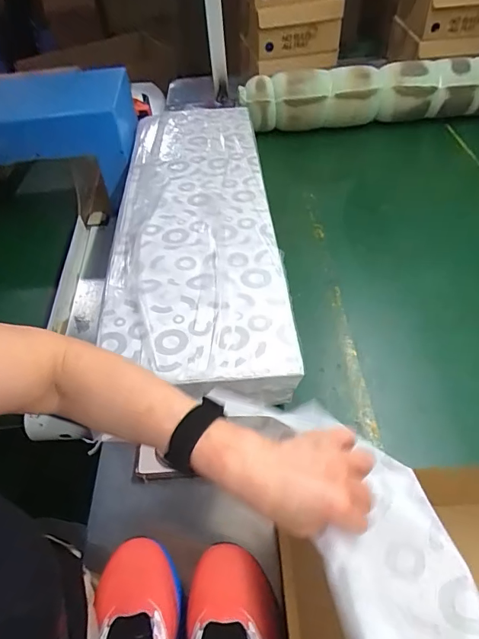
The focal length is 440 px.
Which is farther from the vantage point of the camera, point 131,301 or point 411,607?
point 131,301

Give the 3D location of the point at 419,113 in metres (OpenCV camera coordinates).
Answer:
(0.504, -0.571, 1.296)

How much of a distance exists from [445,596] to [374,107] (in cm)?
126.7

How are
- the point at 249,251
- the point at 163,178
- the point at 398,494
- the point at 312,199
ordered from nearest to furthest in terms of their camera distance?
the point at 398,494, the point at 249,251, the point at 163,178, the point at 312,199

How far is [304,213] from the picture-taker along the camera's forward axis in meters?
1.038

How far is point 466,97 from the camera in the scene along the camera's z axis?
1.299 meters

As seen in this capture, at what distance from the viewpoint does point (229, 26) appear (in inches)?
63.18

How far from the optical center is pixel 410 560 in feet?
1.317

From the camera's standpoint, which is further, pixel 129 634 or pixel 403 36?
pixel 403 36

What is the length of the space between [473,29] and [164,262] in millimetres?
1226

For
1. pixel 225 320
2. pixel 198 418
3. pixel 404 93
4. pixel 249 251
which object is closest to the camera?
pixel 198 418

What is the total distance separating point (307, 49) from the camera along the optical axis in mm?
1324

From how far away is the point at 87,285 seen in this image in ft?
3.241

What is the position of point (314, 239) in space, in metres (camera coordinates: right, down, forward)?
(0.160, -0.169, 0.969)

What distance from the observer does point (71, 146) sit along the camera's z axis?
3.382 ft

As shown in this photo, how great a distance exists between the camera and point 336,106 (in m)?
1.282

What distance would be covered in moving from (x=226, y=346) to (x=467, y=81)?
114.6 cm

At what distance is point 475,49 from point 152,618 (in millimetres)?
1661

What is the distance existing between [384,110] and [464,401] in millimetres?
911

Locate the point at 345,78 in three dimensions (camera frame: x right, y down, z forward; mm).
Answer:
(283, -641, 1253)

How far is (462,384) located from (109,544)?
0.638m

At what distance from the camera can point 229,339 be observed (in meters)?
0.630

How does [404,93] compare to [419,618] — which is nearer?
[419,618]
